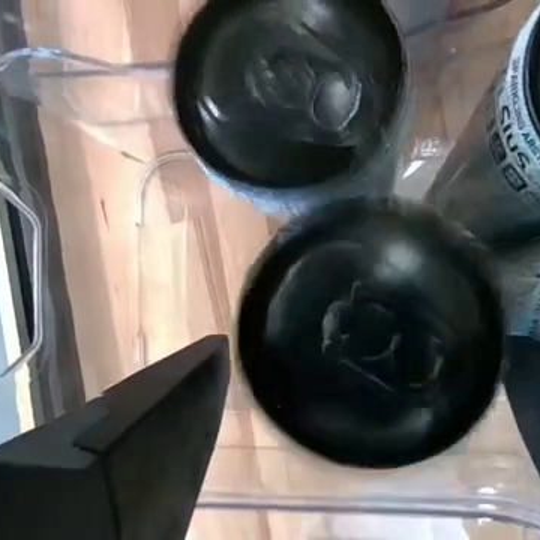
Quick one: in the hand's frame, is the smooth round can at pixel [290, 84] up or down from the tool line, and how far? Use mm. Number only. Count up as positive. +58
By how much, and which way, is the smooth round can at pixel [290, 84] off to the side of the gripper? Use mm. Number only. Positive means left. +18
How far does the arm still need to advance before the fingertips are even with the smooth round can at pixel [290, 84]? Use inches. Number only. 0.5
